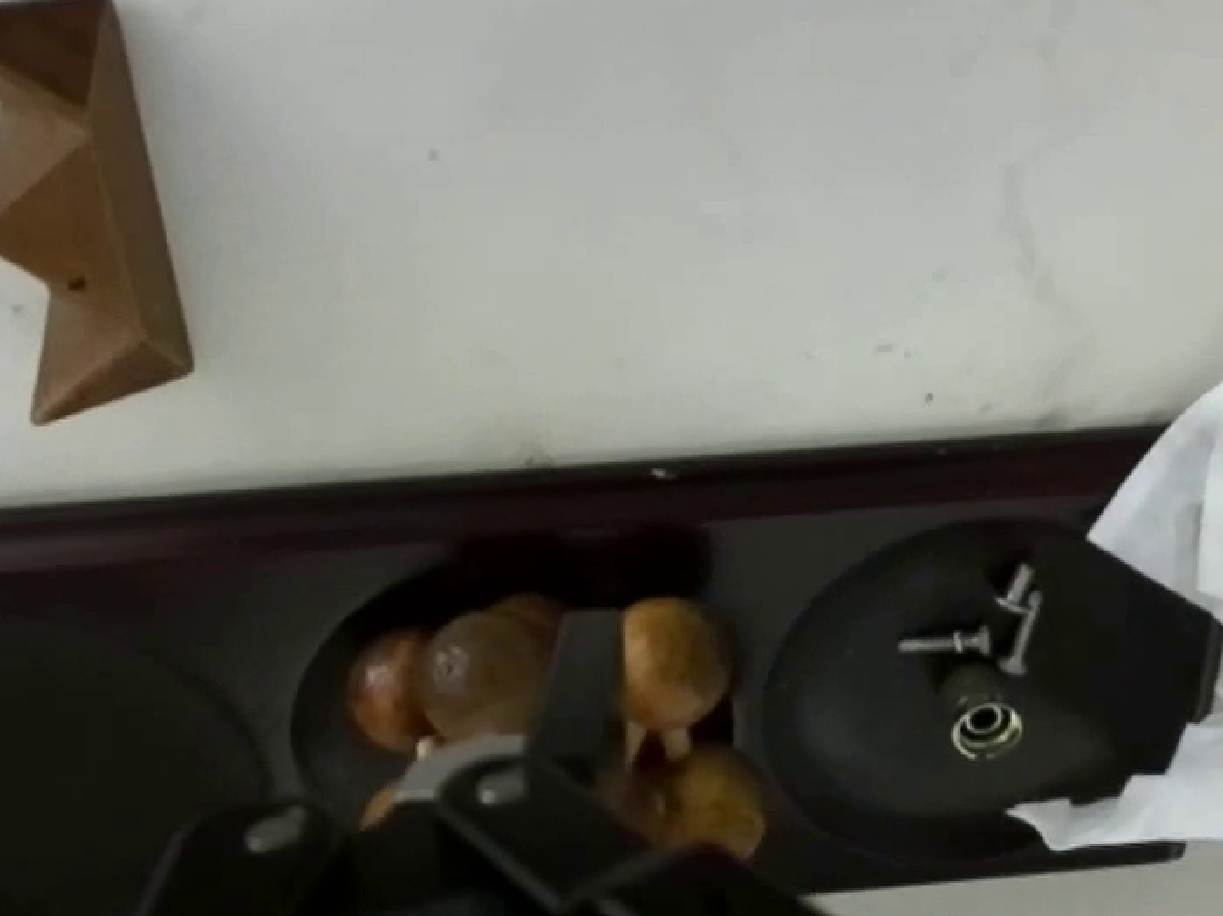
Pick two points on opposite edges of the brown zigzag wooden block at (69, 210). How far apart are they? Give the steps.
Real size ≈ 6.1 cm
Edge pixels: (12, 2), (122, 397)
Apparent size = √((122 − 12)² + (397 − 2)²) = 410 px
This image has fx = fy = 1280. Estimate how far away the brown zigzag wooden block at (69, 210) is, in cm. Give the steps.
Distance = focal length × real size / apparent size = 1280 × 6.1 / 410 = 19.0 cm
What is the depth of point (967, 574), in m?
0.257
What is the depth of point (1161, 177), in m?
0.227
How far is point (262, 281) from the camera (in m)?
0.221
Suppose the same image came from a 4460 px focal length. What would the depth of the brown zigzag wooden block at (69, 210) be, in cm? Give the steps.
Distance = focal length × real size / apparent size = 4460 × 6.1 / 410 = 66.4 cm
